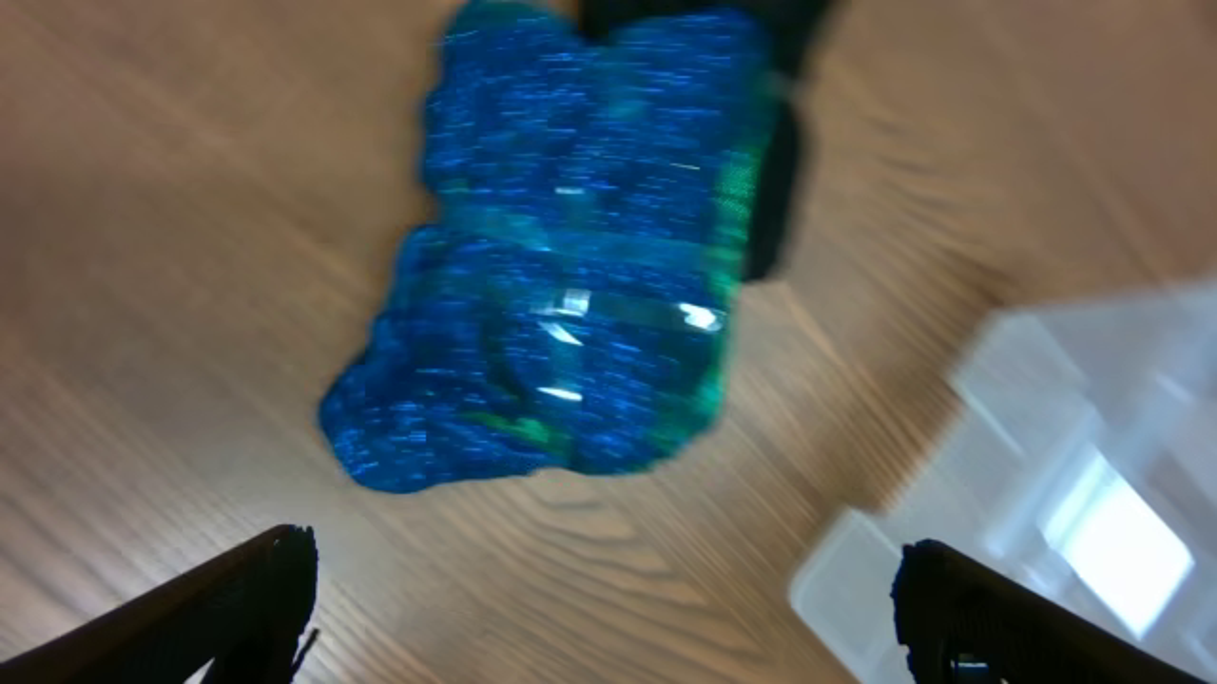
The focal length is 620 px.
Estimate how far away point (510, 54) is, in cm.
30.0
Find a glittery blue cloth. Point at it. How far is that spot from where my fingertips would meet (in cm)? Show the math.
Where the fingertips would meet: at (604, 561), depth ≈ 9.5 cm
Glittery blue cloth: at (539, 363), depth ≈ 29.7 cm
Ahead = object depth - fingertip depth = 29.7 - 9.5 = 20.2 cm
Right of the fingertips ≈ -3.4 cm
Down from the fingertips ≈ -2.4 cm
Distance = √(ahead² + right² + down²) = √(20.2² + (-3.4)² + (-2.4)²) = 20.6 cm
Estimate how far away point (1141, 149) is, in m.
0.420
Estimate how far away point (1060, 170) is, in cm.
40.3
